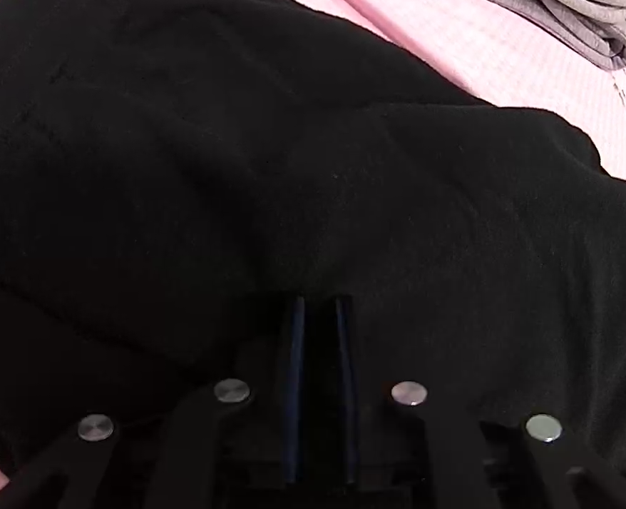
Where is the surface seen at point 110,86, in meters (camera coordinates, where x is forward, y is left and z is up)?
(0.095, 0.051, 0.040)

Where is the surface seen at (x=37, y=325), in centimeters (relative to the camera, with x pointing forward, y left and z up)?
(8.4, 6.1, -1.8)

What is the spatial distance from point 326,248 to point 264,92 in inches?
1.90

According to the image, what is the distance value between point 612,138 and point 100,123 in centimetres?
37.0

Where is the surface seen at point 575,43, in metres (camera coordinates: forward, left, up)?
(0.316, -0.243, 0.186)

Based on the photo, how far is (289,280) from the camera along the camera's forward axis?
0.376 feet

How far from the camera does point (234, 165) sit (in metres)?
0.106

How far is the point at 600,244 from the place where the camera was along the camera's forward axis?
0.563 feet

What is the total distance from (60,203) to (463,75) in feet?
0.699

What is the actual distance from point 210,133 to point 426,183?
0.072 meters

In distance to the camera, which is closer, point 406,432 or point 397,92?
point 406,432

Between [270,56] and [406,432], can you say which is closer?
[406,432]

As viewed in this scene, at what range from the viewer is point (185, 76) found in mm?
108

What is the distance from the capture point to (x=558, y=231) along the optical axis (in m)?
0.162

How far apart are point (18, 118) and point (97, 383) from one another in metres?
0.064

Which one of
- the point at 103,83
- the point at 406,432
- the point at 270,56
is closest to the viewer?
the point at 406,432

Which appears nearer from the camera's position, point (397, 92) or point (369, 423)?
point (369, 423)

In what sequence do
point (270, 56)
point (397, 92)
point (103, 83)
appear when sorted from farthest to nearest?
point (397, 92) > point (270, 56) > point (103, 83)

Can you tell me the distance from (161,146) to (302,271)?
48 mm

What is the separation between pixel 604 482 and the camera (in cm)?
5.3

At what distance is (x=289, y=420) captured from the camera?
0.074 m

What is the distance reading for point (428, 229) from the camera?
0.137 meters

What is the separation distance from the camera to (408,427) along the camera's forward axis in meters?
0.075
